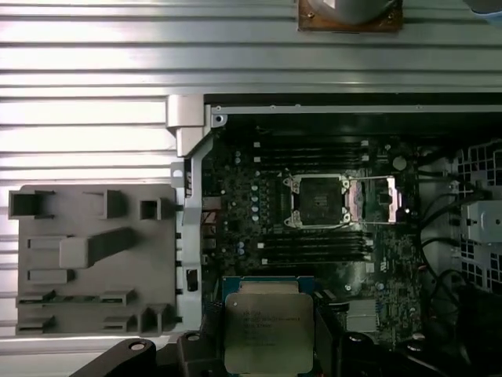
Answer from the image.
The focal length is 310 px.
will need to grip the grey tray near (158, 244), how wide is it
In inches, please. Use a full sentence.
The grey tray near (158, 244) is approximately 8.6 in in width.
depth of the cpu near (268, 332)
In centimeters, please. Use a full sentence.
From where the picture was taken, the cpu near (268, 332) is about 14.7 cm away.
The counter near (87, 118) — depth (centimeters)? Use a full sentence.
From the lens, the counter near (87, 118) is about 44.8 cm away.
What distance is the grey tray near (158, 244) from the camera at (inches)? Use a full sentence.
The estimated depth of the grey tray near (158, 244) from the camera is 17.3 in.
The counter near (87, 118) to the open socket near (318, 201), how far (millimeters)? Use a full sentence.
Measured point to point, the counter near (87, 118) and the open socket near (318, 201) are 351 mm apart.
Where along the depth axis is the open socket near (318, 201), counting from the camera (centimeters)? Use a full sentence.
In camera coordinates, the open socket near (318, 201) has a depth of 43.2 cm.
